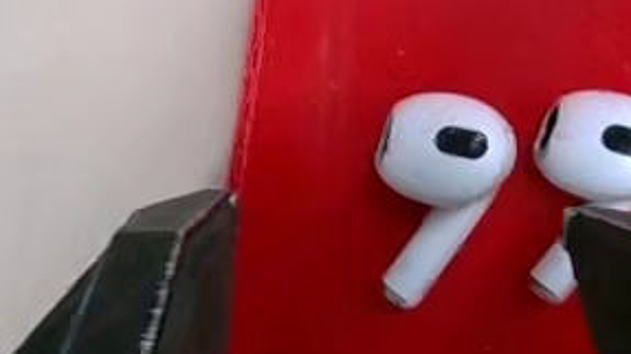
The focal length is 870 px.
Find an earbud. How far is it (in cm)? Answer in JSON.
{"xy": [447, 150], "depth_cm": 11.4}
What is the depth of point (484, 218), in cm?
12.7
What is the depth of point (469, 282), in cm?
12.9
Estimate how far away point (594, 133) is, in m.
0.117
